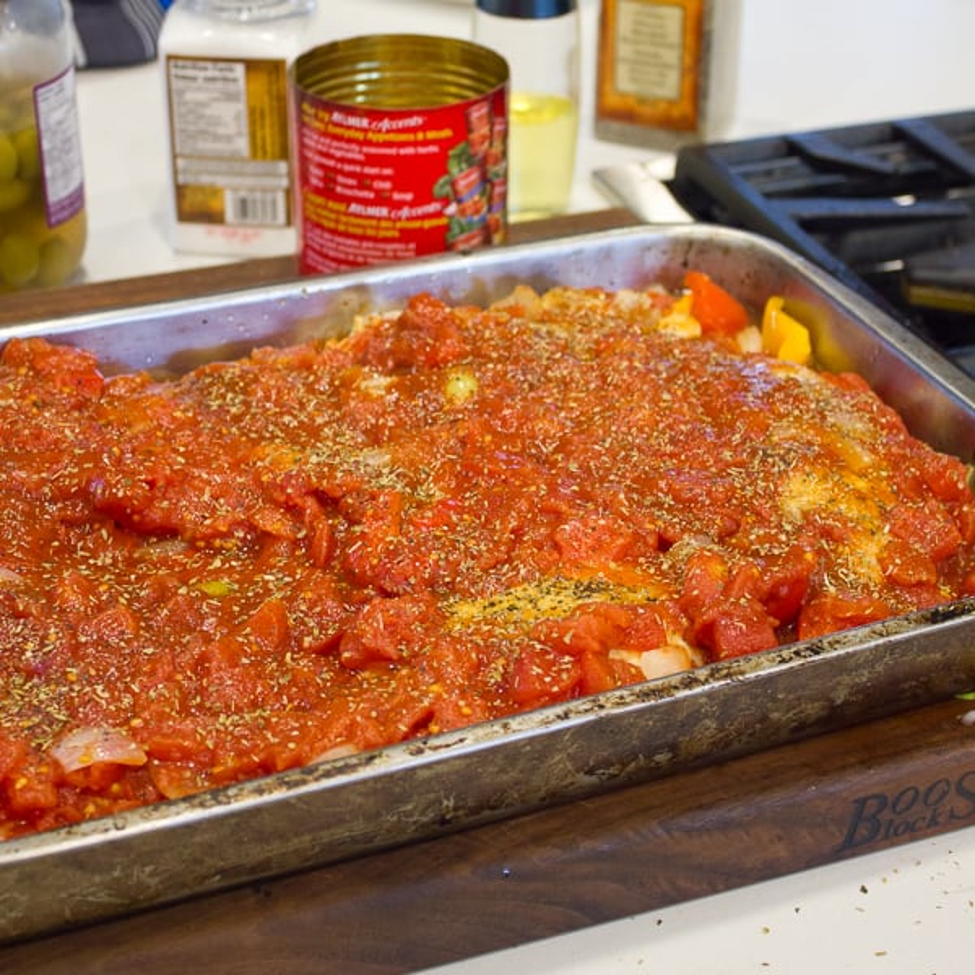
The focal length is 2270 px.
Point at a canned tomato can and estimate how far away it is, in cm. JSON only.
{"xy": [398, 150], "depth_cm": 90.3}
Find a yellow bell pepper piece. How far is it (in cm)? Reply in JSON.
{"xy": [784, 333], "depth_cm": 92.1}
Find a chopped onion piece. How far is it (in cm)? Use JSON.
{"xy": [96, 748], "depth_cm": 71.6}
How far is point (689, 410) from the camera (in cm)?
86.1
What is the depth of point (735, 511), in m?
0.811
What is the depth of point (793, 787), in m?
0.731
